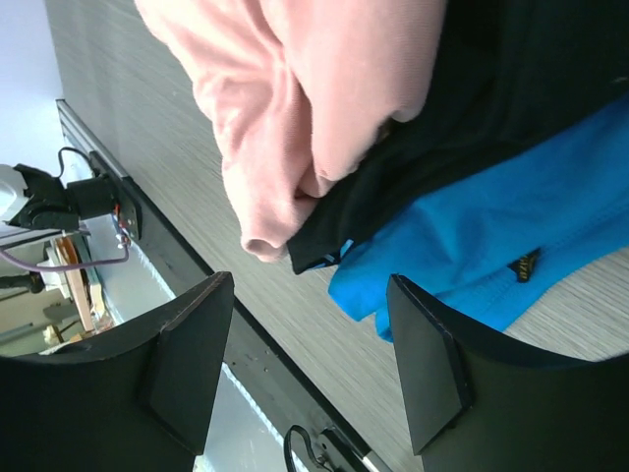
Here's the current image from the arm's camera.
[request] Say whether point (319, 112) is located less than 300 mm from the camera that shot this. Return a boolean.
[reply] true
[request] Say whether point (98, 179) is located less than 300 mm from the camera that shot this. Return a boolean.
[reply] false
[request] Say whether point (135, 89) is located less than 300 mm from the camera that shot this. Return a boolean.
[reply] false
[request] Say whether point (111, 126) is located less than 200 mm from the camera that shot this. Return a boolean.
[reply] false
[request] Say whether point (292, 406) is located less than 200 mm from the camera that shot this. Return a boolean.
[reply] false
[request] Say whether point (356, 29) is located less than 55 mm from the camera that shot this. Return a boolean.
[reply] false
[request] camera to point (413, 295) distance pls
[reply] Depth: 118 mm.
